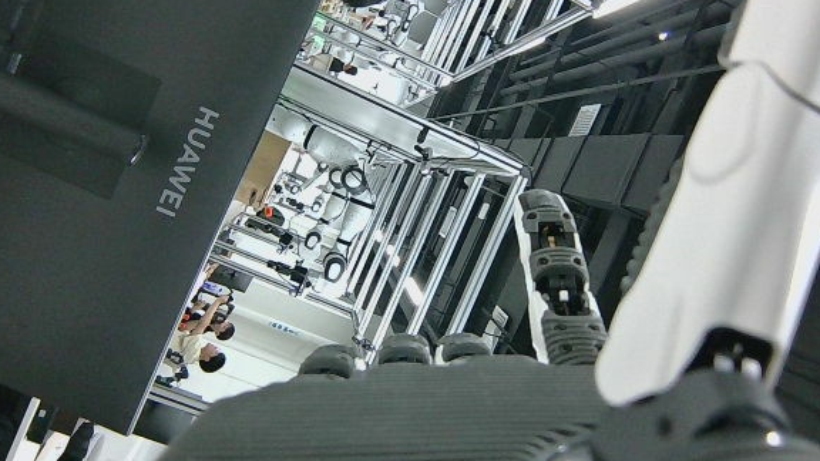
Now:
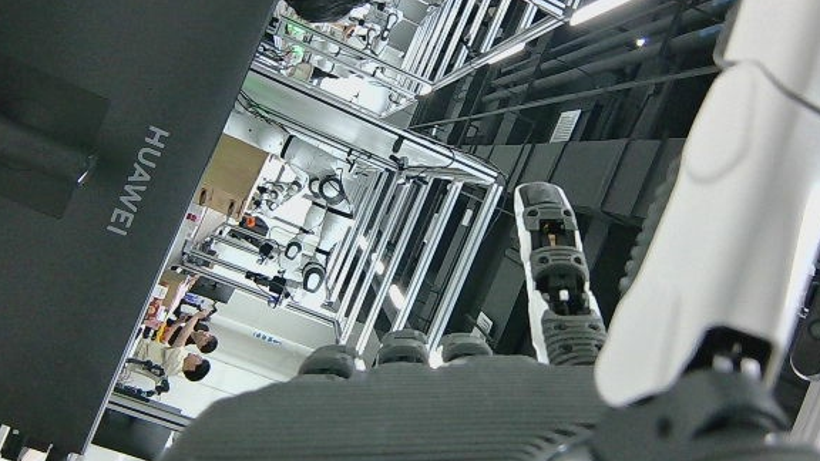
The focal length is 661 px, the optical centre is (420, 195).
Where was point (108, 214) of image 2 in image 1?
[157, 194]
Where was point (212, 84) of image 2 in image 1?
[262, 65]
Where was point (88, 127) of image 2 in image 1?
[138, 106]
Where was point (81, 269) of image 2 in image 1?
[129, 250]
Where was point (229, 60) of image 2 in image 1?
[280, 41]
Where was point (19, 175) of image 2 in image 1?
[68, 154]
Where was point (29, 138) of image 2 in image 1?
[82, 116]
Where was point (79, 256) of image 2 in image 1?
[127, 237]
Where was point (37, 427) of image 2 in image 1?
[83, 407]
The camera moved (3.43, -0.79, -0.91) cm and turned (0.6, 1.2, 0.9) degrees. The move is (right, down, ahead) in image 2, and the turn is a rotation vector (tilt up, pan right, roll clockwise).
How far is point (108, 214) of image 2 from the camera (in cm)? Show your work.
In image 1: (157, 194)
Lens distortion: small
Corrected for the turn = (157, 194) rotated by (-0.6, -1.2, -0.9) degrees = (141, 205)
Shift in x = 141 - 108 = 33 px
Pixels from centre = 141 - 420 = -279 px
Depth = (focal length × move right - pixels from centre × move ahead) / shift = (661 × 3.43 - (-279) × (-0.91)) / 33 = (2267.23 - 253.89) / 33 = 2013.34 / 33 = 61.0 cm
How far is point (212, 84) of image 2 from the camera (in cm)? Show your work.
In image 1: (262, 65)
Lens distortion: small
Corrected for the turn = (262, 65) rotated by (-0.6, -1.2, -0.9) degrees = (246, 74)
Shift in x = 246 - 212 = 34 px
Pixels from centre = 246 - 420 = -174 px
Depth = (focal length × move right - pixels from centre × move ahead) / shift = (661 × 3.43 - (-174) × (-0.91)) / 34 = (2267.23 - 158.34) / 34 = 2108.89 / 34 = 62.0 cm
